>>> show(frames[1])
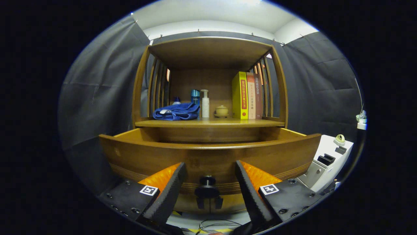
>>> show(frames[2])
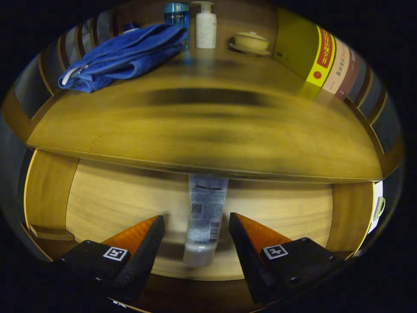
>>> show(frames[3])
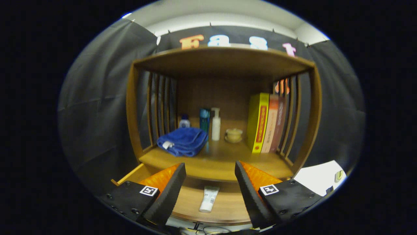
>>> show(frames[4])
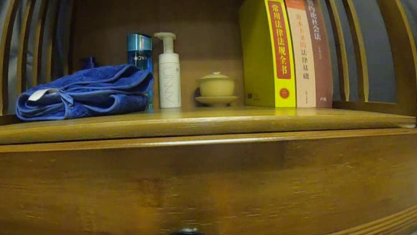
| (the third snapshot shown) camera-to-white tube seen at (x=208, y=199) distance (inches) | 10.6 |
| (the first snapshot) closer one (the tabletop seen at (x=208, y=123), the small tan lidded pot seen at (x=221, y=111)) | tabletop |
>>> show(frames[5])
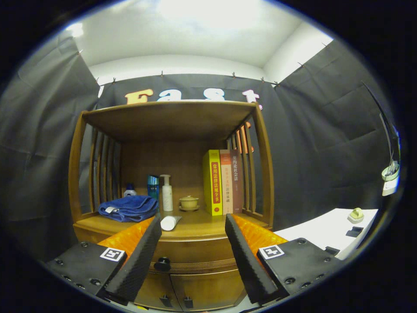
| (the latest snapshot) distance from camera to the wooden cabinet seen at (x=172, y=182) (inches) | 26.3 |
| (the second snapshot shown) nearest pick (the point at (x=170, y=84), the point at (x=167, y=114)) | point at (x=167, y=114) |
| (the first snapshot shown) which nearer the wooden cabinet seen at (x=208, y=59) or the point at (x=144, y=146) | point at (x=144, y=146) |
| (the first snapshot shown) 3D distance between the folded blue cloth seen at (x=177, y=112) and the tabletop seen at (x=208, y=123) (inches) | 6.5 |
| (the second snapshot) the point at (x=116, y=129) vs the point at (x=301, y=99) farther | point at (x=301, y=99) |
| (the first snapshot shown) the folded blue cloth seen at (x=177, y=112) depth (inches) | 17.0 |
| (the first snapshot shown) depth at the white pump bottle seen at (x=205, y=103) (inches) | 25.4 |
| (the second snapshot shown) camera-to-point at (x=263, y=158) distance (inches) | 3.2 |
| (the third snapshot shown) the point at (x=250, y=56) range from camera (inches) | 10.0 |
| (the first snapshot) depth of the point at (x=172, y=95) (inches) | 27.1 |
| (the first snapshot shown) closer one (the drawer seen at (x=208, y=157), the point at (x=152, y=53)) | drawer seen at (x=208, y=157) |
